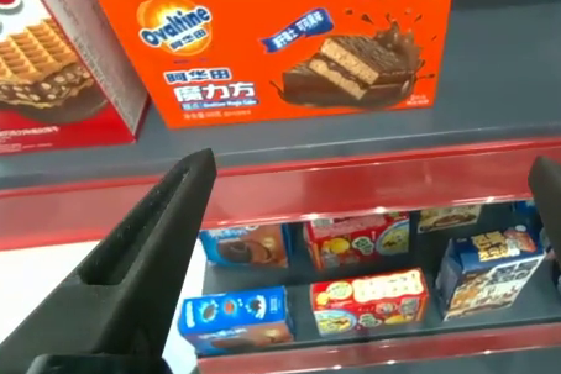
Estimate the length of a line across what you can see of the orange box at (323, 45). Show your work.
Actual span: about 17.1 cm
Opposite edges: (122, 45), (442, 45)
Span in pixels = 442 - 122 = 320 px
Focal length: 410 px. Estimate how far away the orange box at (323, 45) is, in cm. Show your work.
Distance = focal length * actual span / span in pixels = 410 * 17.1 / 320 = 21.9 cm
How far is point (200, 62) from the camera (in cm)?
22.3
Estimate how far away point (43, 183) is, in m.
0.249
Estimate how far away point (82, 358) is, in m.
0.065
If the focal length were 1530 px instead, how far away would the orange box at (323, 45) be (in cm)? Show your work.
Distance = focal length * actual span / span in pixels = 1530 * 17.1 / 320 = 81.8 cm
